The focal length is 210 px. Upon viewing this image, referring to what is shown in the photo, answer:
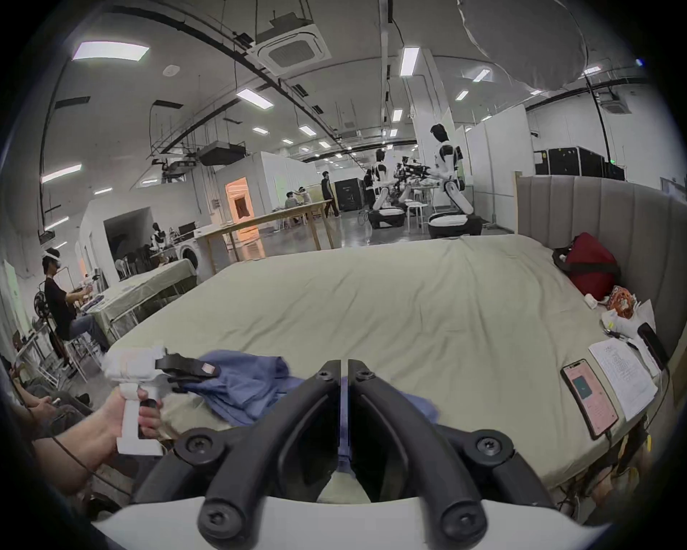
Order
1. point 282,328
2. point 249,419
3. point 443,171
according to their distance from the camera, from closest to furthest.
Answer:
point 249,419, point 282,328, point 443,171

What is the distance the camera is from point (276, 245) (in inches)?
187.59

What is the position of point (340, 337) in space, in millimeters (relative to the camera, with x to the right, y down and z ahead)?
(-6, 143, 454)

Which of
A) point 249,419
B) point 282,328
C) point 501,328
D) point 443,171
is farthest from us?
point 443,171

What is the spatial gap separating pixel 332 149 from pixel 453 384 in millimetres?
8839

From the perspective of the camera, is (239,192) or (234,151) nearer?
(234,151)

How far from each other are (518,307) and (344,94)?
28.605 ft

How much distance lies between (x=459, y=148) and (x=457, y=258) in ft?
6.790

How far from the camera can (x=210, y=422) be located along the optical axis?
25.7 centimetres

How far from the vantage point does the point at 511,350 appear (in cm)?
29.0

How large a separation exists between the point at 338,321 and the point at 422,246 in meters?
0.692

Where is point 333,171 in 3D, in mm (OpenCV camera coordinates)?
(-387, -4064, 7432)

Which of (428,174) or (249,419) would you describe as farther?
(428,174)

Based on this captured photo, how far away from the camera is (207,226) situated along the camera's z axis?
8.085 feet

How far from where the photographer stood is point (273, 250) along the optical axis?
14.197ft

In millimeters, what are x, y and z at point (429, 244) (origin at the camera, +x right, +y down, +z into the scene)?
(454, -160, 1015)

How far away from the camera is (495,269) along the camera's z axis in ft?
1.967

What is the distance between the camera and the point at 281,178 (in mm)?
7214

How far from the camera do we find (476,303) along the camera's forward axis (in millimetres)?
459

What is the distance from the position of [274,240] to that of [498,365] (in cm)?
603.2

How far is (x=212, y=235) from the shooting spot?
7.255 ft

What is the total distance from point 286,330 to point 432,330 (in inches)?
14.20

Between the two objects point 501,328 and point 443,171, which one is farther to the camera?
point 443,171
